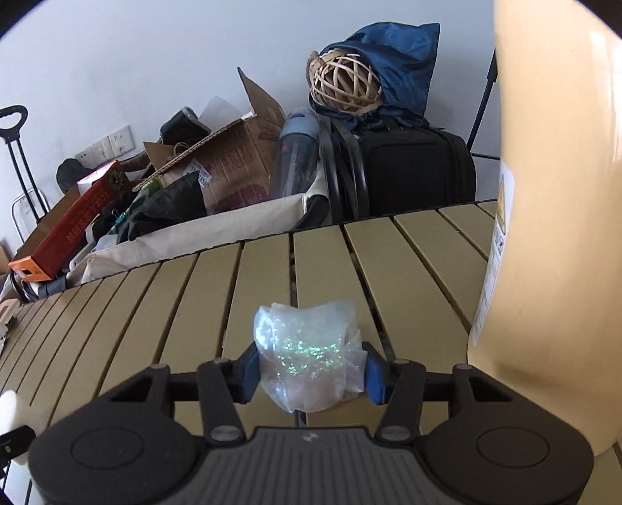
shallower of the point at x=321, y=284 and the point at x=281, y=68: The point at x=321, y=284.
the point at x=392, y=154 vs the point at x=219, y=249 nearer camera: The point at x=219, y=249.
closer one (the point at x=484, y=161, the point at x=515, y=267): The point at x=515, y=267.
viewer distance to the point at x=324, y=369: 11.7 cm.
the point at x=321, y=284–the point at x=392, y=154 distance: 33.9 cm.
